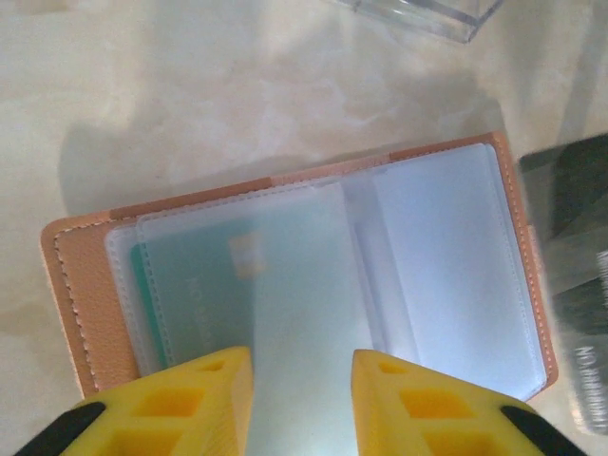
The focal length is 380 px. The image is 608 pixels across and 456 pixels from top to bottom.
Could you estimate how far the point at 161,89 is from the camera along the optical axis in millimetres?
100

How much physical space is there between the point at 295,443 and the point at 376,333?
3.7 cm

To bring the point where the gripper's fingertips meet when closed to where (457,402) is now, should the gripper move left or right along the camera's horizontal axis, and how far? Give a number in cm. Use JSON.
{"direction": "right", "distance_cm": 2.9}

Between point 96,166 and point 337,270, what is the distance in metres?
0.069

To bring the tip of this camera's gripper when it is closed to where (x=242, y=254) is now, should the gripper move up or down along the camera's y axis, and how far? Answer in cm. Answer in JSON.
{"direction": "up", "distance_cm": 2.8}

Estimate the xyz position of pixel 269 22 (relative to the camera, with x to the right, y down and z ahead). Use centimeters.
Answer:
(-0.9, -6.4, 11.4)

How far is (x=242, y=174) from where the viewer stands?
10.8cm

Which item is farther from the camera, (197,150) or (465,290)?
(465,290)

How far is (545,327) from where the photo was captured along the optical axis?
0.472 ft

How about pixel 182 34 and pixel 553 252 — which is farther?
pixel 553 252

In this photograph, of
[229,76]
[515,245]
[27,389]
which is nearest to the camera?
[27,389]

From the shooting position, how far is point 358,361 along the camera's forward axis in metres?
0.085

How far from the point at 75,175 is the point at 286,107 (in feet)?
0.201

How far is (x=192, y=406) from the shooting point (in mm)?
71

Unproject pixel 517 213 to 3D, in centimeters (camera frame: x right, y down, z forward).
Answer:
(8.6, -0.7, 14.4)

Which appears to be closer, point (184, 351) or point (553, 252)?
point (184, 351)

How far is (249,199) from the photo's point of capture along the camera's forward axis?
3.88 inches

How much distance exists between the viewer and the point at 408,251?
0.118 meters

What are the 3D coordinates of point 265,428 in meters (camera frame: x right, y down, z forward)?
(-0.008, 0.051, 0.096)

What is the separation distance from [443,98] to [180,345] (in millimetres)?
126

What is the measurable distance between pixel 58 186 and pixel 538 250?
0.175m

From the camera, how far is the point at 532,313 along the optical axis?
141 mm

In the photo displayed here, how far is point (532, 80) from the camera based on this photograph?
6.46 inches

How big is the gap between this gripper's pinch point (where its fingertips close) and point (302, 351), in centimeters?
0.6

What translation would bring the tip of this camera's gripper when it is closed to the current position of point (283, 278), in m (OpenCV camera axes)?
(-0.005, -0.022, 0.005)

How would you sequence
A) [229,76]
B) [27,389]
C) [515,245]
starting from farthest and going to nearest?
1. [515,245]
2. [229,76]
3. [27,389]

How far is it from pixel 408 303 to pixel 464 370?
0.109 feet
